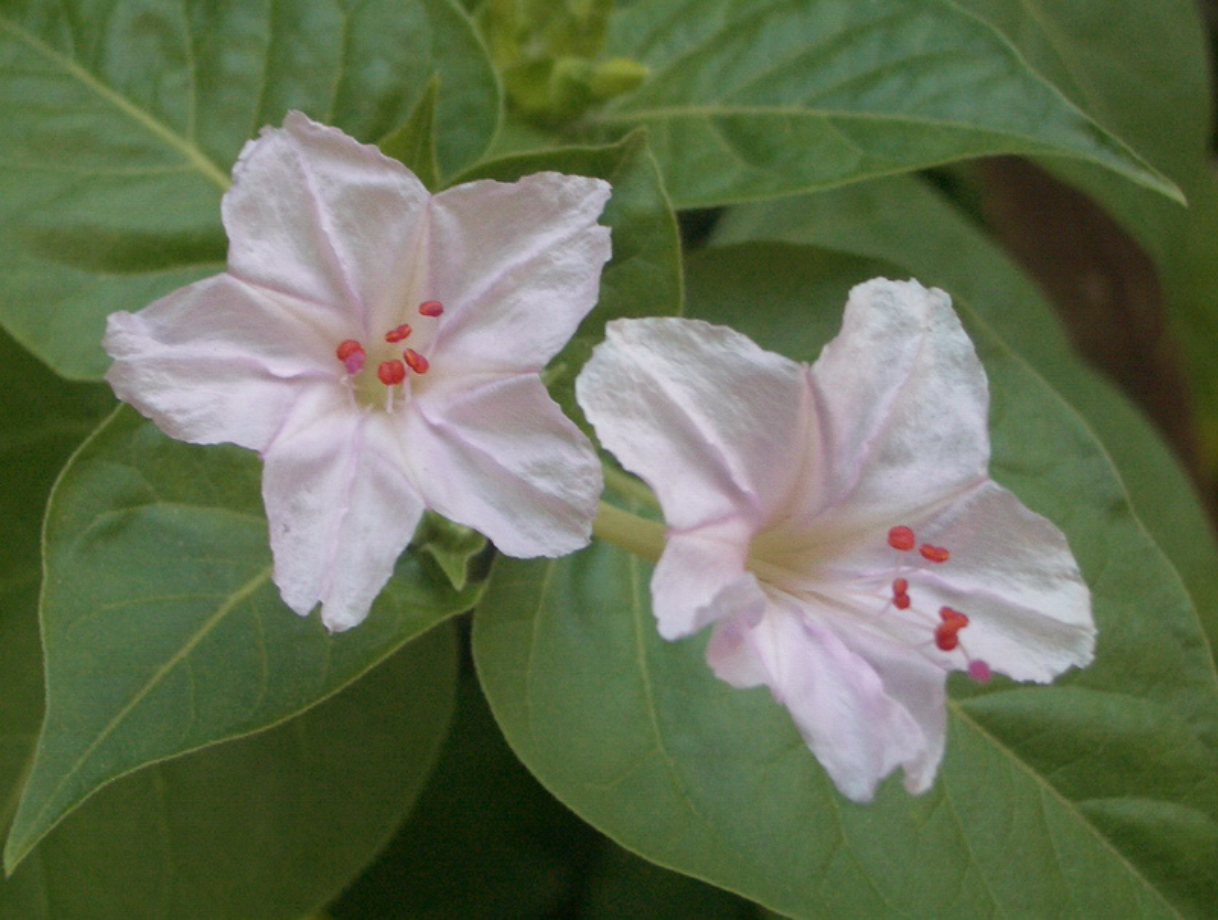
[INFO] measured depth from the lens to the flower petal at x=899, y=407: 3.7 inches.
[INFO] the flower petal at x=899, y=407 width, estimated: 0.3 inches.
